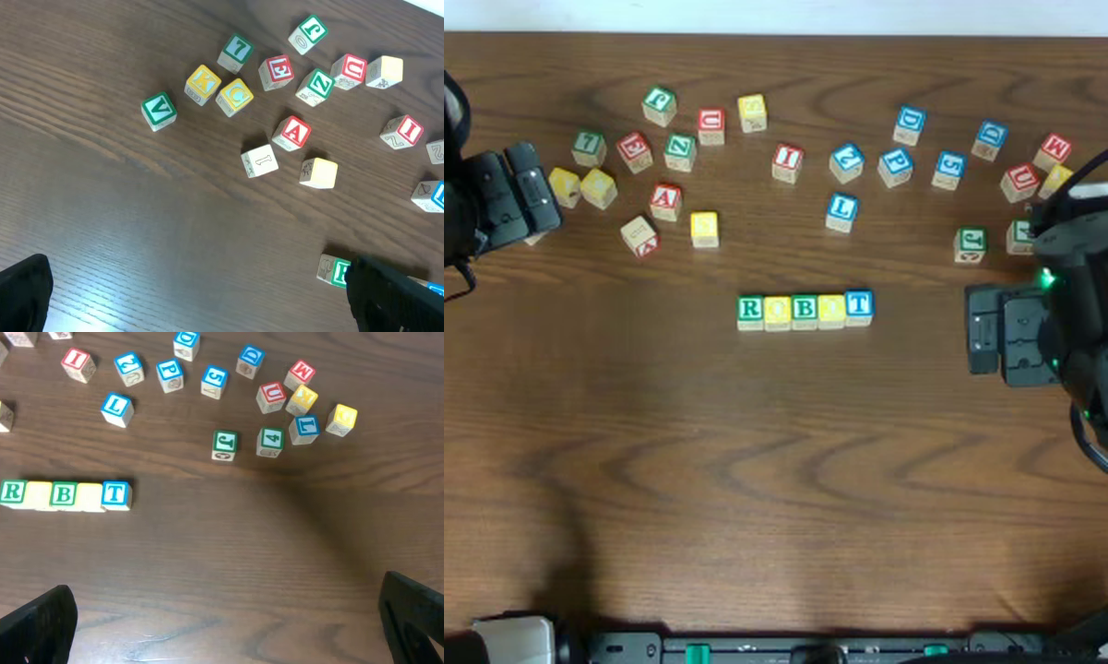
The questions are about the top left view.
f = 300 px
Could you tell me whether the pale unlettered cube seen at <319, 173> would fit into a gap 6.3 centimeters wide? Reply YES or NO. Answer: YES
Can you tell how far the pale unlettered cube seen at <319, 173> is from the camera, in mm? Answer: About 349 millimeters.
